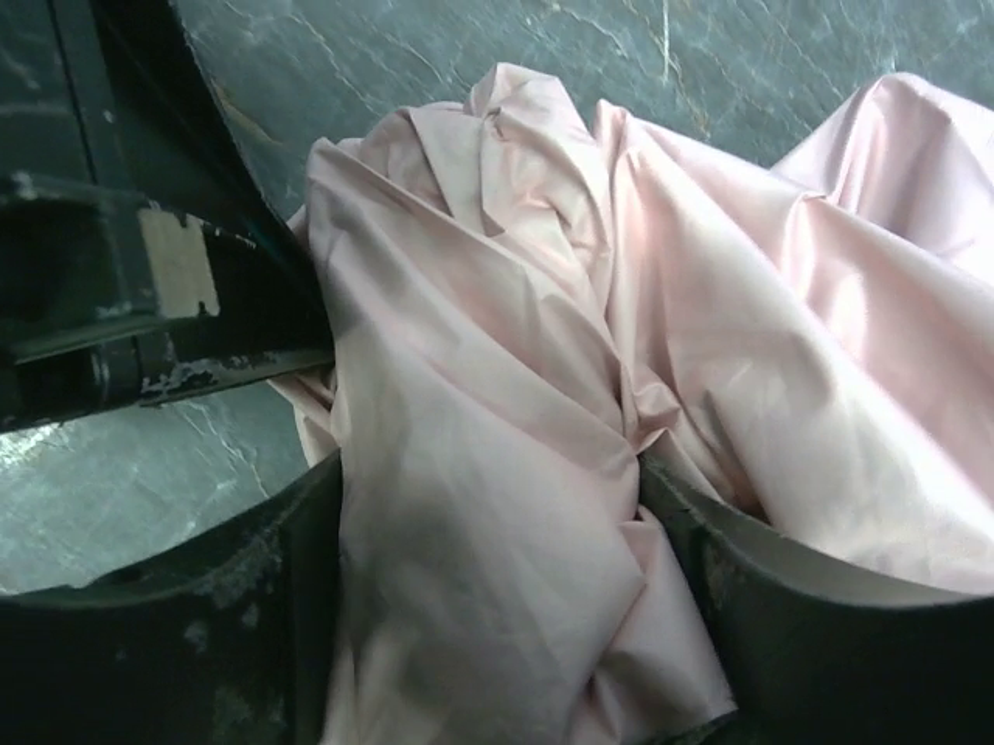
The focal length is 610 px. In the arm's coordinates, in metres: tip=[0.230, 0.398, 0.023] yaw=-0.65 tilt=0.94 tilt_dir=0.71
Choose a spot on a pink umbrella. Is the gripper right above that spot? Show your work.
Pink umbrella: pixel (511, 357)
Where the gripper would land: (485, 446)
Offset right in the image: about -0.005 m, ignoring height (the point only appears right of the landing spot because of the viewpoint)
Offset up in the image: about 0.020 m
Image right, in the arm's axes = (cos(yaw), sin(yaw)) = (cos(-0.65), sin(-0.65)) = (0.796, -0.605)
Image up, in the arm's axes = (-sin(yaw), cos(yaw)) = (0.605, 0.796)
Move = offset right * image right + offset up * image up = -0.005 * (0.796, -0.605) + 0.020 * (0.605, 0.796) = (0.008, 0.019) m
Goal = tip + move = (0.230, 0.398) + (0.008, 0.019) = (0.238, 0.417) m
Distance to move = sqrt(0.008^2 + 0.019^2) = 0.021 m
Lined up (within 0.02 m)? 0.021 >= 0.02, so no
